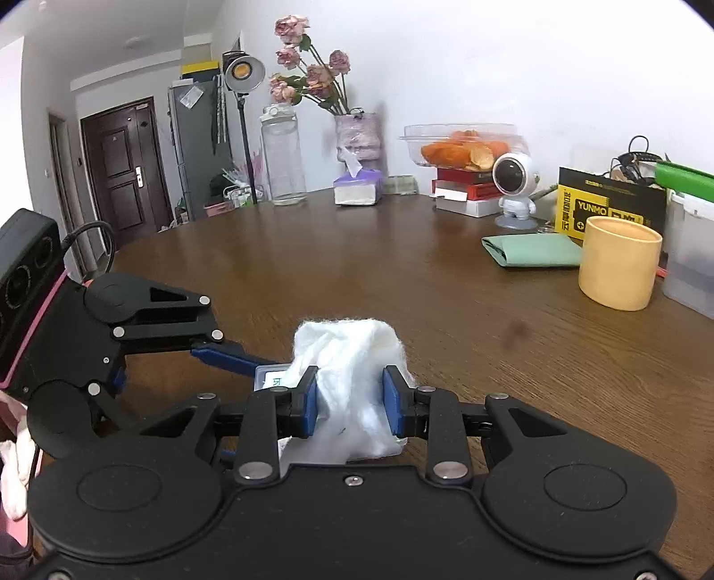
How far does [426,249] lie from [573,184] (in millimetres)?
271

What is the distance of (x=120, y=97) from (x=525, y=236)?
4.698 m

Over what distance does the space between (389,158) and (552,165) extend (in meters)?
0.534

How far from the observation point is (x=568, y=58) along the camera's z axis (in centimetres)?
38.6

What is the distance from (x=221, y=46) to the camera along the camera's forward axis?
2.356 meters

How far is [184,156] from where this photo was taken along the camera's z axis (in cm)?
284.4

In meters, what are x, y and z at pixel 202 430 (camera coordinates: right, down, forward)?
(-0.035, 0.032, 0.069)

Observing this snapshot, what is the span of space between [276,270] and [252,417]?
390 millimetres

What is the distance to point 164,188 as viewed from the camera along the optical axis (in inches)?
143.12

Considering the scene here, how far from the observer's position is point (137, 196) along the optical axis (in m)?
3.520

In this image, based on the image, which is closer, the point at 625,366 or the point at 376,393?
the point at 376,393

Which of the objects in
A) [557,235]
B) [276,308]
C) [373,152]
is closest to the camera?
[276,308]

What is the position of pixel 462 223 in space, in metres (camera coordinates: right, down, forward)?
(0.201, -0.128, 0.570)

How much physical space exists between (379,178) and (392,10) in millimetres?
530

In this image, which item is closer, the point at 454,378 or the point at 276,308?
the point at 454,378

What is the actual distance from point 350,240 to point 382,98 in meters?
0.607

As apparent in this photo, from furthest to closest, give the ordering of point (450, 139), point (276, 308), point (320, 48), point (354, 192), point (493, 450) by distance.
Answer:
point (320, 48)
point (354, 192)
point (450, 139)
point (276, 308)
point (493, 450)

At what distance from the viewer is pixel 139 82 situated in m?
2.955

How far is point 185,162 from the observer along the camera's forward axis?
286.5 centimetres

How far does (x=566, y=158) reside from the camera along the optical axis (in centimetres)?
48.4

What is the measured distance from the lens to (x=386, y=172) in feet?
3.206

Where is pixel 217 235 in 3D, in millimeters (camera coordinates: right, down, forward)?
(-295, -130, 690)

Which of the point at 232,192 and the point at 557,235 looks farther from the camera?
the point at 232,192
